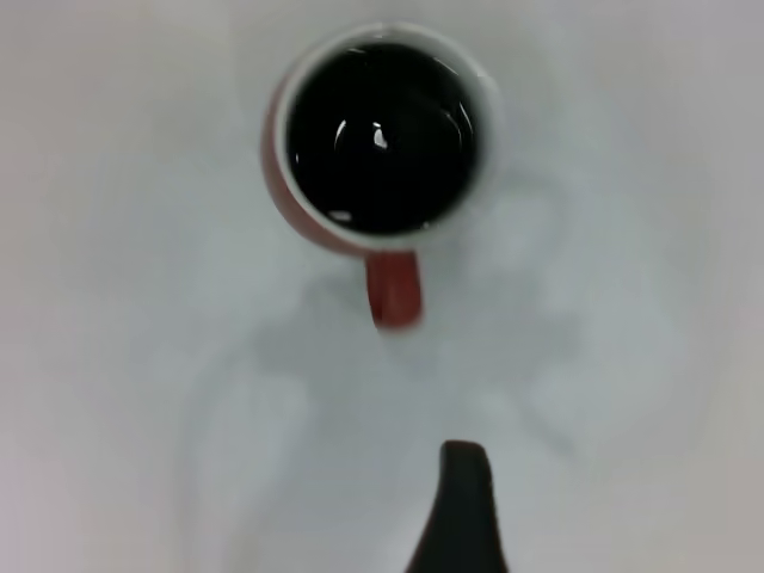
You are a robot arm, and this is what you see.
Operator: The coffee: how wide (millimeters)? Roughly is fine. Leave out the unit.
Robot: 83
